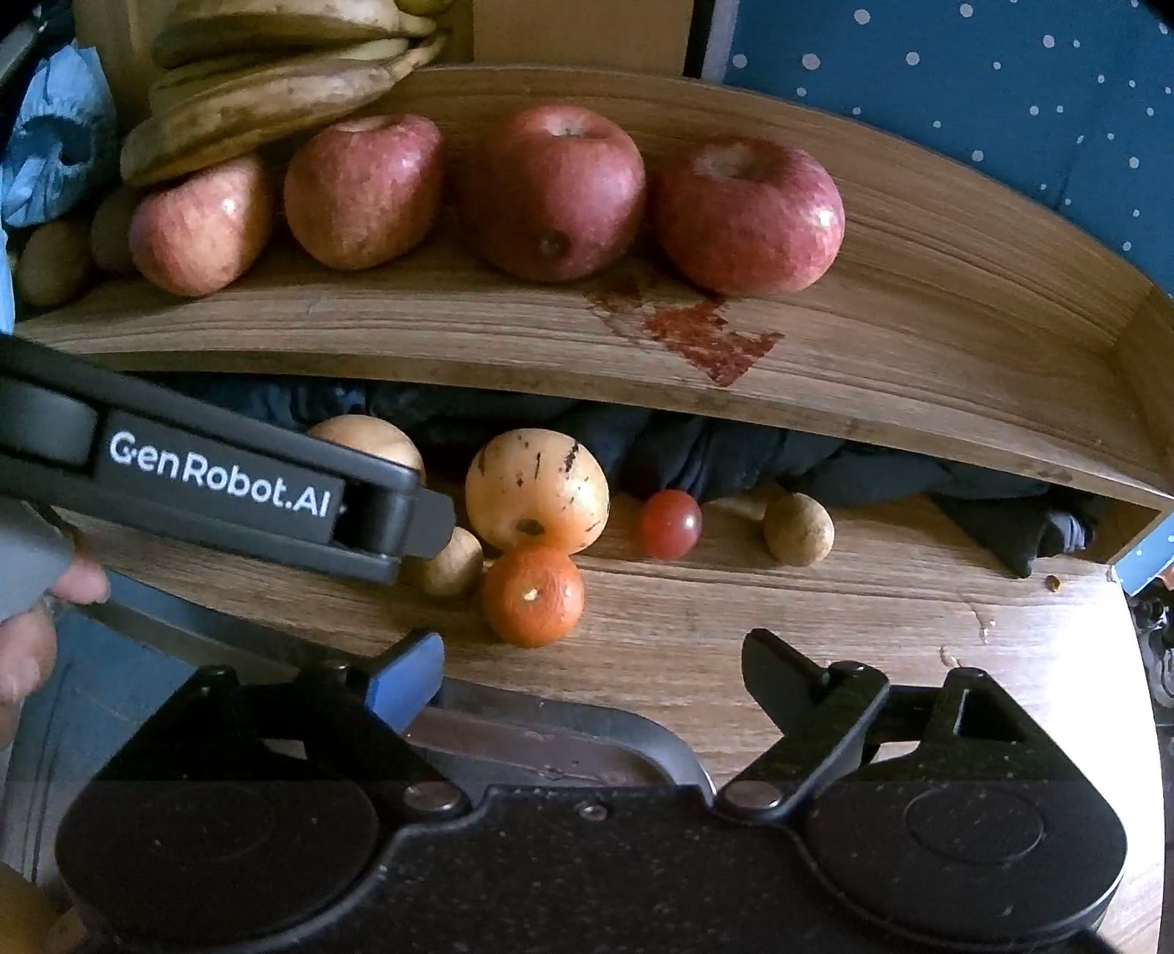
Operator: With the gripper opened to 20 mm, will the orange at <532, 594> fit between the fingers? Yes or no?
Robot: No
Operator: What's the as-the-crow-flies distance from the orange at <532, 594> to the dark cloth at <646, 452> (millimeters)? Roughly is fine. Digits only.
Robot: 71
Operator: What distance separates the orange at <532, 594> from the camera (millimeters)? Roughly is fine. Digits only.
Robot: 165
